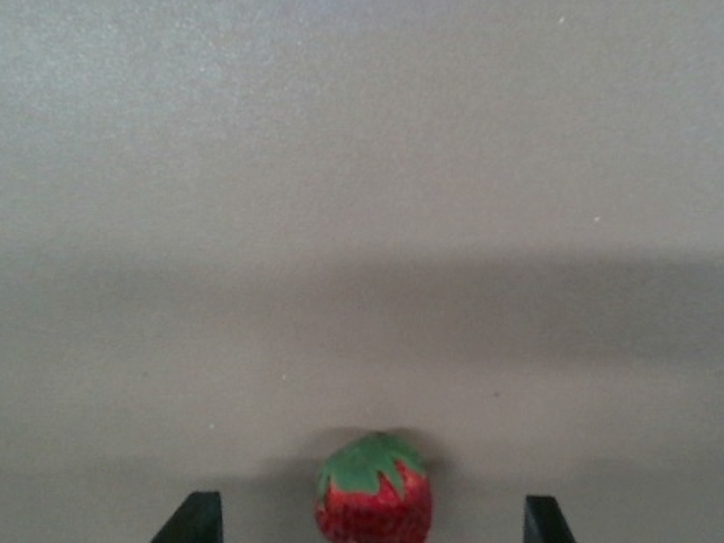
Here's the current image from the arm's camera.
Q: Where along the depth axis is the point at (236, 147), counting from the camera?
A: I'd say 6.7in.
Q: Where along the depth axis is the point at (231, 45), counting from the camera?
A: I'd say 6.6in.
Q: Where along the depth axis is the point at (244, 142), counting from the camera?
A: I'd say 6.7in.
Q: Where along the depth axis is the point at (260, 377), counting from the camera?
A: I'd say 7.1in.
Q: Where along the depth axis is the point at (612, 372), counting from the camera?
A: I'd say 6.8in.
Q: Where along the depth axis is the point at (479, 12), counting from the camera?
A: I'd say 6.4in.
